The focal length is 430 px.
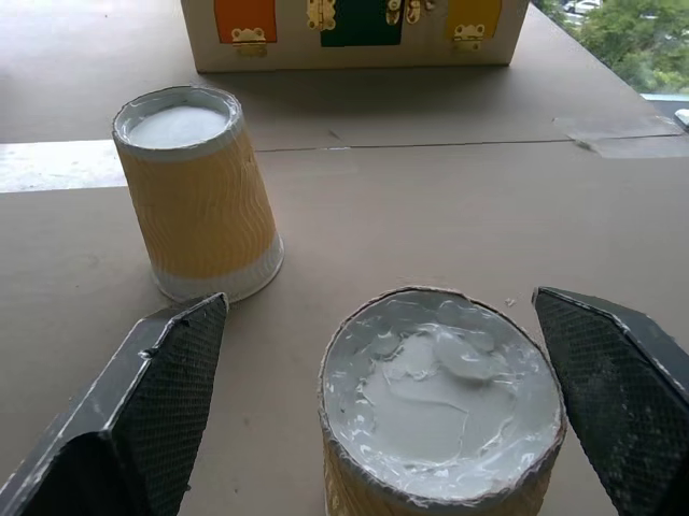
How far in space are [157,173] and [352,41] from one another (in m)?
0.28

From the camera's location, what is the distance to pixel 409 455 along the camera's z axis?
0.08m

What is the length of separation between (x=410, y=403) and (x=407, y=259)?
14.4cm

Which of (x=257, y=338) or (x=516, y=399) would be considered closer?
(x=516, y=399)

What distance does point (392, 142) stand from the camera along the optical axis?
31.0 centimetres

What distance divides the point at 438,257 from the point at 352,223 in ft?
0.18

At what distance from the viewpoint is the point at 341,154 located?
0.984 ft

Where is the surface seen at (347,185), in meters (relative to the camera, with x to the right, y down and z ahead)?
(0.005, -0.047, 0.275)

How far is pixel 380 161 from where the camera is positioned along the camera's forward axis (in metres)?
0.29

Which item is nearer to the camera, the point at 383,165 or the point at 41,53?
the point at 383,165

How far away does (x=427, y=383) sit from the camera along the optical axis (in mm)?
95

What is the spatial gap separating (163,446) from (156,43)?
477 millimetres

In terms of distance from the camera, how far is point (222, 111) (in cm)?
19.2

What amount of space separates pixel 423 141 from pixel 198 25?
221 millimetres

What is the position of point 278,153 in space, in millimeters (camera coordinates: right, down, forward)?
(-44, -75, 302)

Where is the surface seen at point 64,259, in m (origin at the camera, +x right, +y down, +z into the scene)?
(-0.154, 0.001, 0.235)

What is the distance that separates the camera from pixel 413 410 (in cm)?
9.1

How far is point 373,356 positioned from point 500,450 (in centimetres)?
3.3

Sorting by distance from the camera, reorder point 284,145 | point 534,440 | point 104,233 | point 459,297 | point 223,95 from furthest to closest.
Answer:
point 284,145 > point 104,233 > point 223,95 > point 459,297 > point 534,440

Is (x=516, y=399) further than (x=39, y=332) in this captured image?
No

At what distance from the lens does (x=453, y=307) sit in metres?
0.10

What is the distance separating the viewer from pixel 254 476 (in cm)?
15.8

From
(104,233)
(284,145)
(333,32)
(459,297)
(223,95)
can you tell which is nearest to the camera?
(459,297)
